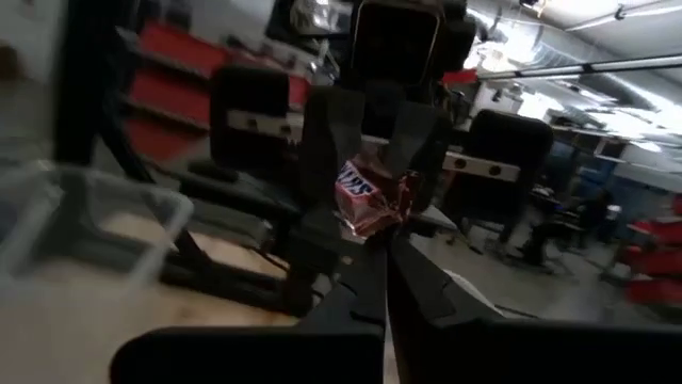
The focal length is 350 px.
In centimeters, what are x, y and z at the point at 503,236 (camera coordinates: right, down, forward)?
(216.0, 57.2, 467.3)

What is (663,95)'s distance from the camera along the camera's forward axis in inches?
170.77

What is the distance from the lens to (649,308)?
3211 mm

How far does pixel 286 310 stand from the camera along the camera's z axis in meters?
0.565

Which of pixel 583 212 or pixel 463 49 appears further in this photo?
pixel 583 212

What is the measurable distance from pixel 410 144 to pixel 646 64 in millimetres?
4848

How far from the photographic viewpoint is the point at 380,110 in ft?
0.617

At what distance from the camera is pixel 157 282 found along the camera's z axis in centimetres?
52.7

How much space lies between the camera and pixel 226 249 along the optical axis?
685mm

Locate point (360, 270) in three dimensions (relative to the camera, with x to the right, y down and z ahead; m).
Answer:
(0.004, 0.018, 0.081)

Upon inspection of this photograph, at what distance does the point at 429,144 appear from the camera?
0.563 ft

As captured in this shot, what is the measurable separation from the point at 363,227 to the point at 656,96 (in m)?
5.970

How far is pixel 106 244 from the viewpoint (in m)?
0.523

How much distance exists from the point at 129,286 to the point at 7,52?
5126 millimetres

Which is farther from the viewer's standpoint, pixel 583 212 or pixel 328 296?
pixel 583 212

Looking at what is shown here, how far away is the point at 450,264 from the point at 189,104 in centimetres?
283.7

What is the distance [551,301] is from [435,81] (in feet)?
13.631

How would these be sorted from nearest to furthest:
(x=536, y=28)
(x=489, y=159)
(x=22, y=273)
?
(x=489, y=159) → (x=22, y=273) → (x=536, y=28)

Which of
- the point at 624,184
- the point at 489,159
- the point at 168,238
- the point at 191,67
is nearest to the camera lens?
the point at 489,159

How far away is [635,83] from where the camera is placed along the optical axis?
4.394 meters

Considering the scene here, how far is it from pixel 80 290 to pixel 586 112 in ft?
19.644

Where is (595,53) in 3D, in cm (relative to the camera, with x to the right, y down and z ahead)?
(307.8, -171.6, 419.9)

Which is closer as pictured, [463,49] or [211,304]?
[463,49]
